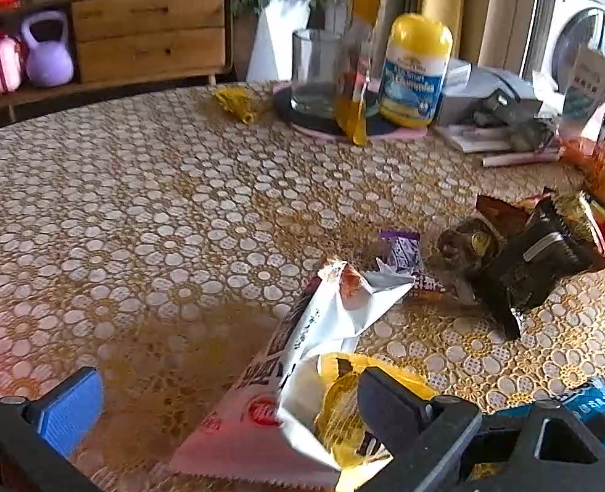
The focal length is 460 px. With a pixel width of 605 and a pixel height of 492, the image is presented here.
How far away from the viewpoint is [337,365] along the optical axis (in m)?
0.181

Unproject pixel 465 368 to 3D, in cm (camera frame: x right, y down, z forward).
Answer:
(8.7, 6.2, 22.5)

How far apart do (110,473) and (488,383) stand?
0.185 metres

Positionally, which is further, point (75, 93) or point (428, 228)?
point (75, 93)

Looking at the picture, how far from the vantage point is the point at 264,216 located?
30.9 centimetres

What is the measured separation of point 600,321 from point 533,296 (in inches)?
2.92

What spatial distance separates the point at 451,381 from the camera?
219 millimetres

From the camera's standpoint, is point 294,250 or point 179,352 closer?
point 179,352

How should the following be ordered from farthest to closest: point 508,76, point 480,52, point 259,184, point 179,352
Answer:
point 480,52
point 508,76
point 259,184
point 179,352

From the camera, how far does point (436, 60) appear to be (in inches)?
15.21

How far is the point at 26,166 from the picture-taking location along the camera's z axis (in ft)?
1.109

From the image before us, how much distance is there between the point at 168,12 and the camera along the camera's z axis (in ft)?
4.092

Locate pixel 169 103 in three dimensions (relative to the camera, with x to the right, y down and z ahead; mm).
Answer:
(-134, -148, 446)

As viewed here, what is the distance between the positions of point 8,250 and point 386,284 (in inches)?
9.24

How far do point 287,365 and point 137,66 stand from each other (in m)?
1.410

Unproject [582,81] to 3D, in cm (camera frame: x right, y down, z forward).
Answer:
(34.1, -19.4, 45.2)

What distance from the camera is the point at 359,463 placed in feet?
0.512

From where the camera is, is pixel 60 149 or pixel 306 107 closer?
pixel 60 149

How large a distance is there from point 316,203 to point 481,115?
0.781 feet

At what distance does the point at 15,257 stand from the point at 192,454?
18.5 centimetres

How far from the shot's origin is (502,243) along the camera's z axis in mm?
270

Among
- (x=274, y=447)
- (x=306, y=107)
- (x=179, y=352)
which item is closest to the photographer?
(x=274, y=447)

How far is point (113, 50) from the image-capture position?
1262mm
